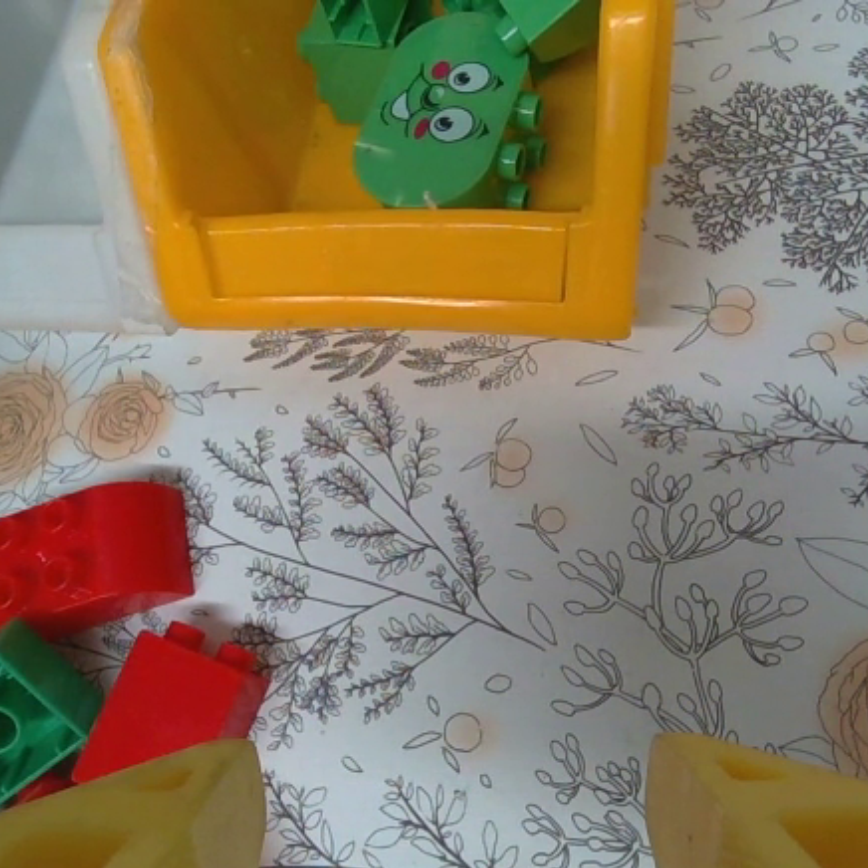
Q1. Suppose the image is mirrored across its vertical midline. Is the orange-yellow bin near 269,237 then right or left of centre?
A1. right

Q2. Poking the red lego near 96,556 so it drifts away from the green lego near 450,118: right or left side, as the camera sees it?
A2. right

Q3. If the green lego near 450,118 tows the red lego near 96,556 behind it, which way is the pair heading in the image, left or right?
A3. right

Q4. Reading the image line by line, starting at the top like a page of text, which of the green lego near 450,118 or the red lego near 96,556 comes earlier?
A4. the green lego

